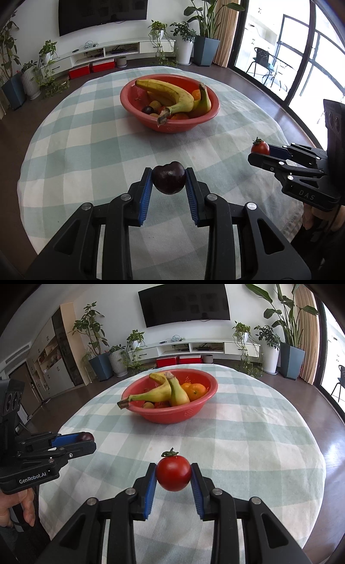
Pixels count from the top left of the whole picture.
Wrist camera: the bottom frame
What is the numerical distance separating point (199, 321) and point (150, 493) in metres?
2.298

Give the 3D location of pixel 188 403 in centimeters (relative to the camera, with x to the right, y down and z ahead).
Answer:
(2.3, -4.4, 19.2)

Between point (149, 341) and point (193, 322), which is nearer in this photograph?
point (193, 322)

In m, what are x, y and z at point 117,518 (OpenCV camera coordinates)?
(-0.029, 0.044, 0.054)

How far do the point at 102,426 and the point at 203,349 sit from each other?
1.952m

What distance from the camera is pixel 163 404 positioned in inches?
8.71

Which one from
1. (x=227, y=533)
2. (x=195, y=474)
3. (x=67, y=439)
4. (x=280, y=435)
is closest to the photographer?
(x=227, y=533)

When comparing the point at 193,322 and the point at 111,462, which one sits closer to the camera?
the point at 111,462

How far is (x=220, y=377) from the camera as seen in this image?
1.238 feet

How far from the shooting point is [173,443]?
8.55 inches

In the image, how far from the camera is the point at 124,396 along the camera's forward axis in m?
0.248

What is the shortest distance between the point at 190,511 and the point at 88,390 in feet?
8.979

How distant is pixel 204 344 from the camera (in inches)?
66.48

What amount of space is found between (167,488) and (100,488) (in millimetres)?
136

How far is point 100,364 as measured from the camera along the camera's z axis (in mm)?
1922

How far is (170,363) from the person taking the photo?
1.955 meters

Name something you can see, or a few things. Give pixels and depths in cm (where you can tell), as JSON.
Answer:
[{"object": "plum", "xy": [87, 436], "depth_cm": 14.5}, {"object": "dark wall-mounted television", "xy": [183, 304]}, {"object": "low white media shelf", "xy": [206, 346], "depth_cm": 170.4}, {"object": "pale green-and-white checked cloth", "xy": [247, 422], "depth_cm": 22.2}, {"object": "green calyx", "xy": [169, 453], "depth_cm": 11.5}]

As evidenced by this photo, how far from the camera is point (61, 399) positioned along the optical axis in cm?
239.7
